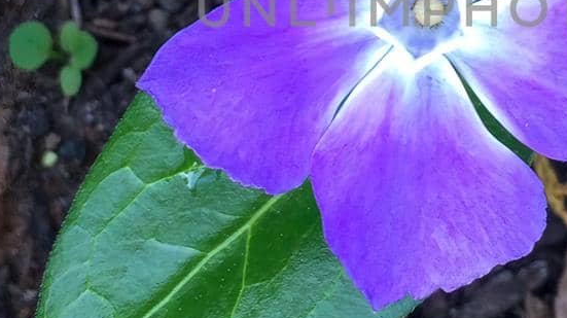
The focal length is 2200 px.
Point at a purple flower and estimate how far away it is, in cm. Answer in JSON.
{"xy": [417, 28], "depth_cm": 18.9}
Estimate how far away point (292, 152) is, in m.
0.18
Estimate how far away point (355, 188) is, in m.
0.18
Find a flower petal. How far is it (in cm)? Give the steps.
Position in the image: (420, 184)
Endpoints: (367, 79), (469, 280)
Apparent size = √((469 − 367)² + (280 − 79)²) = 225 px
Real size ≈ 1.8 cm
Depth = focal length × real size / apparent size = 2200 × 1.8 / 225 = 17.6 cm
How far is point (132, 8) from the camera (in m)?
0.27
